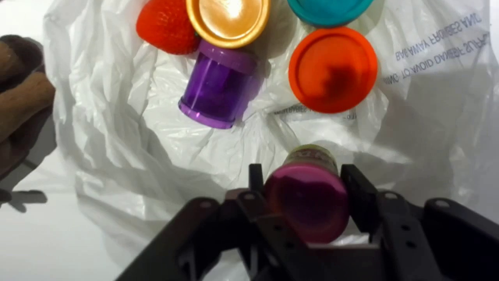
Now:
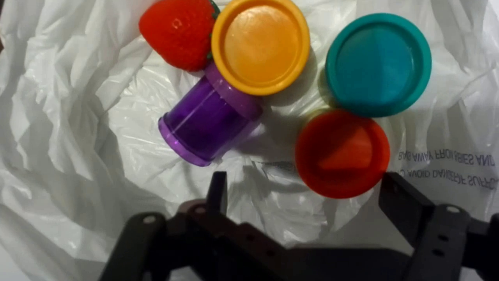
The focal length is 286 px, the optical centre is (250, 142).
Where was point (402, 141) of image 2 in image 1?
[393, 41]
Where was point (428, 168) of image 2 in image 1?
[428, 56]
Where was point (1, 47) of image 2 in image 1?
[54, 89]
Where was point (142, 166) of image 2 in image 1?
[183, 150]
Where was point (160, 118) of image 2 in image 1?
[179, 101]
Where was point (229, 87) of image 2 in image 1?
[220, 52]
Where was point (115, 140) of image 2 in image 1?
[156, 136]
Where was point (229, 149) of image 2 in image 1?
[245, 109]
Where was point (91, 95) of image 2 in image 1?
[125, 105]
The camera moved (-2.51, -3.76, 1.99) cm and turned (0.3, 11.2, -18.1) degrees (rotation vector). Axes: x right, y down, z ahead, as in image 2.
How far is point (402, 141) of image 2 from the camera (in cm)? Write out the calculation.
Match in image 1: (393, 41)
Lens distortion: small
With the camera's turn undone = (393, 41) rotated by (-0.3, -11.2, 18.1) degrees = (351, 88)
Parallax in y = 88 − 141 = -53 px
Pixels from centre = 88 − 142 = -54 px
Depth = (focal length × move down − pixels from centre × move ahead) / parallax = (286 × (-3.76) − (-54) × 1.99) / (-53) = (-1075.36 − (-107.46)) / (-53) = -967.9 / (-53) = 18.3 cm
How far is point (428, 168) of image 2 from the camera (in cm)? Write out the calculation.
Match in image 1: (428, 56)
Lens distortion: small
With the camera's turn undone = (428, 56) rotated by (-0.3, -11.2, 18.1) degrees = (374, 111)
Parallax in y = 111 − 168 = -57 px
Pixels from centre = 111 − 142 = -31 px
Depth = (focal length × move down − pixels from centre × move ahead) / parallax = (286 × (-3.76) − (-31) × 1.99) / (-57) = (-1075.36 − (-61.69)) / (-57) = -1013.67 / (-57) = 17.8 cm
